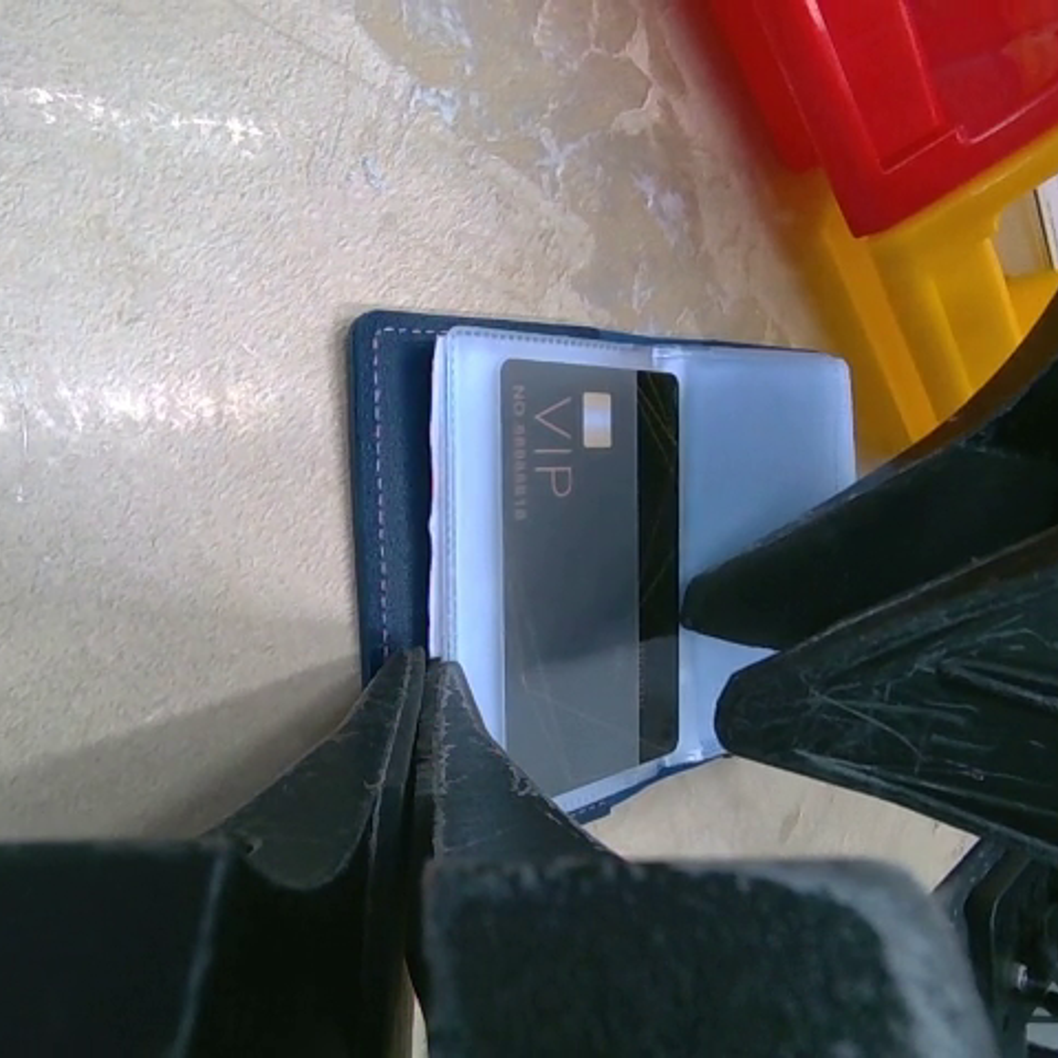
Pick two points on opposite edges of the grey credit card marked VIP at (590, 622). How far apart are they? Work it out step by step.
True size ~ 8.5 cm
Edge pixels: (588, 366), (592, 780)
Size in pixels = sqrt((592 - 588)**2 + (780 - 366)**2) = 414 px
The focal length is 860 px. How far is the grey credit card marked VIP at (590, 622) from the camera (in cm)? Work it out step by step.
Distance from the camera = focal length * true size / size in pixels = 860 * 8.5 / 414 = 17.7 cm
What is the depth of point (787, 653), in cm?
14.1
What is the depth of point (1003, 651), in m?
0.13
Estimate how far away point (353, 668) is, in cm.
14.9
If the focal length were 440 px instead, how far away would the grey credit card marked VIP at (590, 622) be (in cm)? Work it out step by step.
Distance from the camera = focal length * true size / size in pixels = 440 * 8.5 / 414 = 9.0 cm
